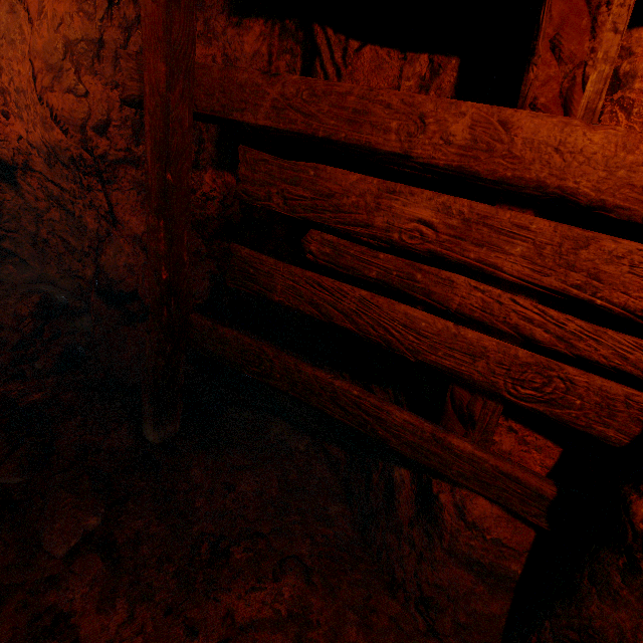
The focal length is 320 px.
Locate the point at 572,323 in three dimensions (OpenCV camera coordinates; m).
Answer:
(0.95, 0.01, 1.22)

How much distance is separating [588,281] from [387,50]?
1.42 m

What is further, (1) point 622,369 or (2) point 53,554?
(2) point 53,554

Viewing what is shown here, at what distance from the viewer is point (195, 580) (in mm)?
1677

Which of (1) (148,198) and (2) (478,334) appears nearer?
(2) (478,334)

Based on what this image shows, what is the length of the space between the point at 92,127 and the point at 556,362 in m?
3.34

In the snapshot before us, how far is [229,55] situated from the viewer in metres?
1.85

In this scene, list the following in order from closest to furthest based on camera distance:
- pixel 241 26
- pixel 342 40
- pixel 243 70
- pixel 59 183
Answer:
pixel 243 70 → pixel 342 40 → pixel 241 26 → pixel 59 183

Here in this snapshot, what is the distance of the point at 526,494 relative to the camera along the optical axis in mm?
1474

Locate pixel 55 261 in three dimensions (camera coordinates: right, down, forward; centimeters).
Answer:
(-297, -67, 359)

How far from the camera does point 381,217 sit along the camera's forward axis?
4.58ft

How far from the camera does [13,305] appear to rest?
10.7 feet

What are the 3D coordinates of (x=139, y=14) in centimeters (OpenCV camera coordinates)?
(-116, -195, 205)

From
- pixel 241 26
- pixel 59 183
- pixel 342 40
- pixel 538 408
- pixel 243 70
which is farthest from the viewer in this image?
pixel 59 183

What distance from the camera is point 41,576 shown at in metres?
1.62

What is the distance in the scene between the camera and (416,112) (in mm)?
1209

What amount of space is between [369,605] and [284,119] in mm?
2502

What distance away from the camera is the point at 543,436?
1564mm

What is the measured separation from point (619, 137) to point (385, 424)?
4.72 feet

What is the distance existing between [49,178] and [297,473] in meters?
3.63

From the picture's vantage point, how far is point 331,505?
2.28 metres

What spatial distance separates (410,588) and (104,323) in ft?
10.4

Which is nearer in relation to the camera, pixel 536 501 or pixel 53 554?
pixel 536 501
